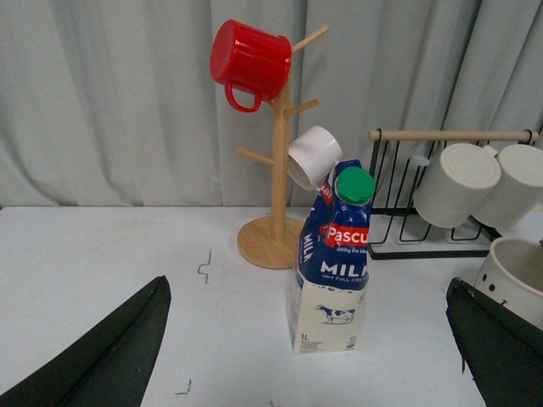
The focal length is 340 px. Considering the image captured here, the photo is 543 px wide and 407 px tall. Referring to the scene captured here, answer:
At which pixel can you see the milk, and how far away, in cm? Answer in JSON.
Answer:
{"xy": [333, 281], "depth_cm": 29.7}

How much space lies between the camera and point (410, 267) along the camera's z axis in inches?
19.63

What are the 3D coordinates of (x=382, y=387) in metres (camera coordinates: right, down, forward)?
(0.112, 0.181, 0.341)

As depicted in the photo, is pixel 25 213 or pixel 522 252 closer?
pixel 522 252

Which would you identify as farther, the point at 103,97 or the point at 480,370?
the point at 103,97

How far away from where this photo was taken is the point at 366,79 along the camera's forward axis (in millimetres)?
485

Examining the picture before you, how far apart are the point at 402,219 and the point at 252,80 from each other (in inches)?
15.01

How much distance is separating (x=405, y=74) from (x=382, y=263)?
0.284 metres

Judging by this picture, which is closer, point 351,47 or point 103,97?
point 351,47

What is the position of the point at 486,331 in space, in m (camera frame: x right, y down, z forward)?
(0.053, 0.030, 0.083)

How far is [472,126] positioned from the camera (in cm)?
54.3

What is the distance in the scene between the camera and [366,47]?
0.458 m

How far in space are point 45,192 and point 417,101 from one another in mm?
648

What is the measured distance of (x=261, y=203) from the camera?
0.630 m

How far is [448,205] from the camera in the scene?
0.449m

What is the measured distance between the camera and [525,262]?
16.36 inches

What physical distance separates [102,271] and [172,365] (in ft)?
0.648

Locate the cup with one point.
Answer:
[519, 274]

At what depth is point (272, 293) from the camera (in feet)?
1.474
